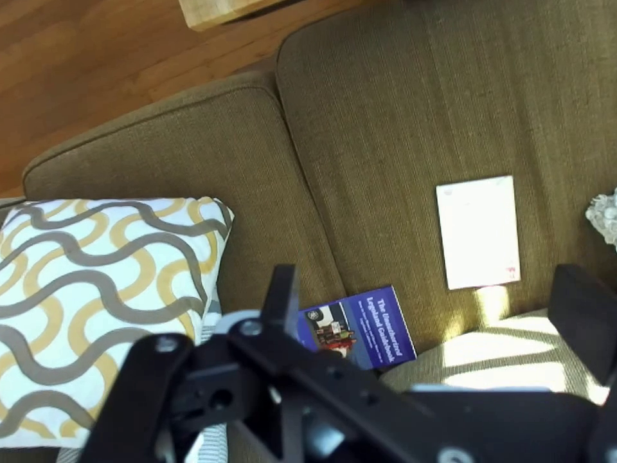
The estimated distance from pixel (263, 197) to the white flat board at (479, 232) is 0.387 m.
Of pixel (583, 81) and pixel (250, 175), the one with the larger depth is pixel (250, 175).
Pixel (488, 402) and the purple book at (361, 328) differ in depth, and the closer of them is pixel (488, 402).
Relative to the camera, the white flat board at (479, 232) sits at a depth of 0.795 m.
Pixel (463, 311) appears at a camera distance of 0.840 m.
